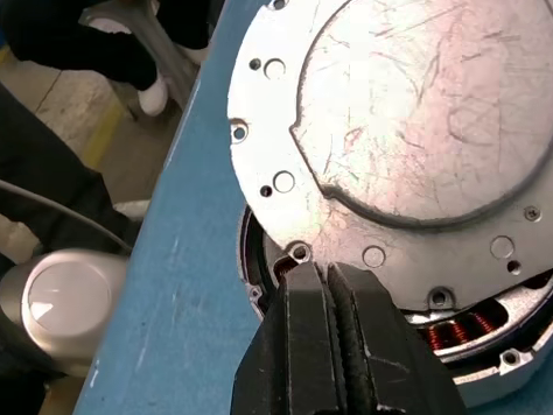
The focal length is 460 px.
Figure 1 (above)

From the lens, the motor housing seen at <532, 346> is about 100 millimetres away.
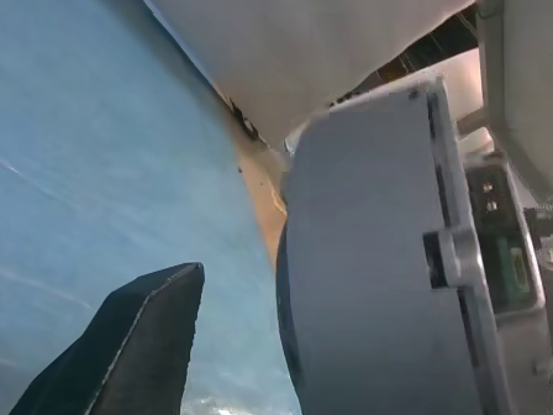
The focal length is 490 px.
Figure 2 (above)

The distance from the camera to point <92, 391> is 62 millimetres.
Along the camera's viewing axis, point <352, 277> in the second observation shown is 77 millimetres out.
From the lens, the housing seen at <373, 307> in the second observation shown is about 74 millimetres away.
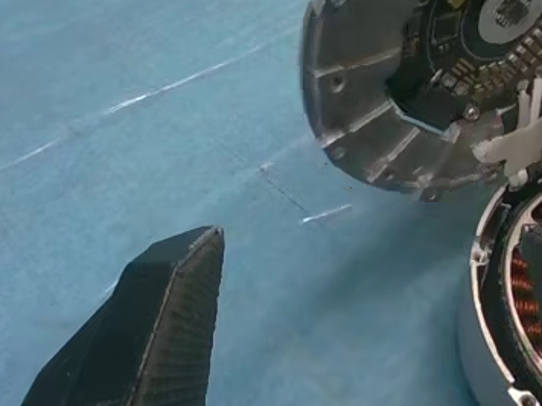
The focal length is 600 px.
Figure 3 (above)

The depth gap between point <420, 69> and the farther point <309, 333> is 28 millimetres.
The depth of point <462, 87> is 145 millimetres.
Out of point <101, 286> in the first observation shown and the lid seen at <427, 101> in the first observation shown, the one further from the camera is point <101, 286> in the first observation shown.
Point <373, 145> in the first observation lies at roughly 104 millimetres from the camera.
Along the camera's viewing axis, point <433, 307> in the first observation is 98 millimetres out.
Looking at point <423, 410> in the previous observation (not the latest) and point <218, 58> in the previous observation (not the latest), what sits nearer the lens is point <423, 410> in the previous observation (not the latest).
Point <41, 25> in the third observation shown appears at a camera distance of 286 millimetres.
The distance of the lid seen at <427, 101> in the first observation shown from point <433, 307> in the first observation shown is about 45 millimetres.
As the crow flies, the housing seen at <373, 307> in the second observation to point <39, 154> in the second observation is 238 millimetres.
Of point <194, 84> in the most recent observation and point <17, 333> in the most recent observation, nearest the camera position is point <17, 333> in the most recent observation.
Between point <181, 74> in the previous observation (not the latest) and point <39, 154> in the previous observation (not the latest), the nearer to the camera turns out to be point <39, 154> in the previous observation (not the latest).
